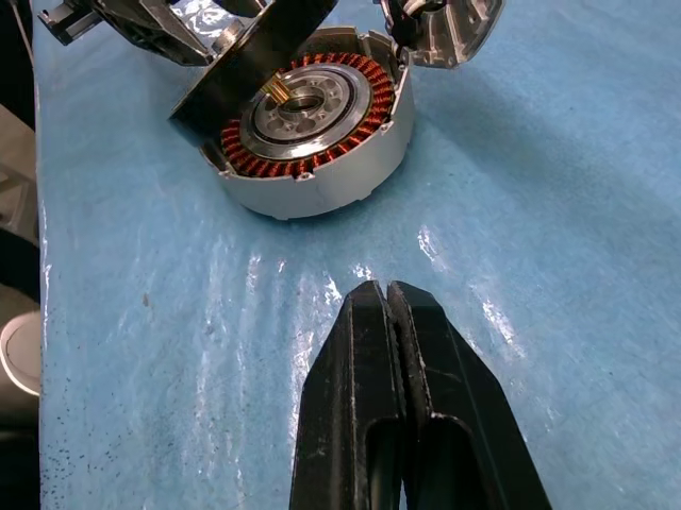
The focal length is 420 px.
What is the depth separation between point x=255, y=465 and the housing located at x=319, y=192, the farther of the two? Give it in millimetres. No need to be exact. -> 24
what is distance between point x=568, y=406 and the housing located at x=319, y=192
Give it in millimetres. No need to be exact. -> 107
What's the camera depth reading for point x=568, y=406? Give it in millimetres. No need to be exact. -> 121
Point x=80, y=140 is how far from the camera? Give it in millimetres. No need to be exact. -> 261
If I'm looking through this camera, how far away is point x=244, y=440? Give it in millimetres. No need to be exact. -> 140
